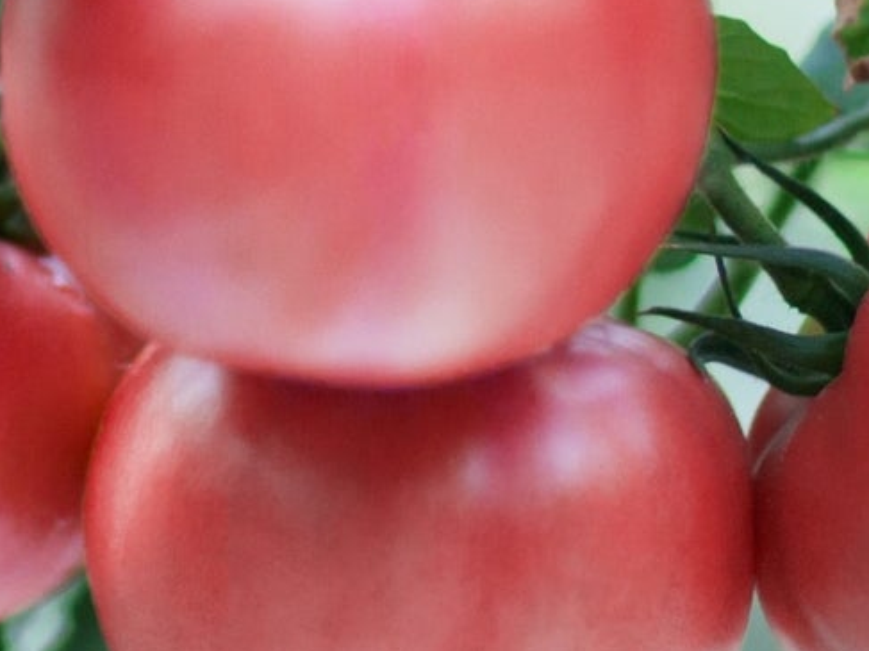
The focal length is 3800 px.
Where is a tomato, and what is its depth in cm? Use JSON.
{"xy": [359, 97], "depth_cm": 38.4}
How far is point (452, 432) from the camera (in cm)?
43.1
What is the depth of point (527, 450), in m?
0.430
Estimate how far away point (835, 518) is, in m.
0.448
